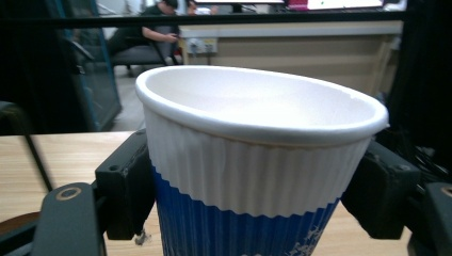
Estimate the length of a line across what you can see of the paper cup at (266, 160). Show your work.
Real size: about 5.6 cm
Edges: (151, 160), (359, 160)
Apparent size = 359 - 151 = 208 px
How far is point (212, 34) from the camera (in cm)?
128.9
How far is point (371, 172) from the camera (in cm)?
7.3
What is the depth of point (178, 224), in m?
0.07
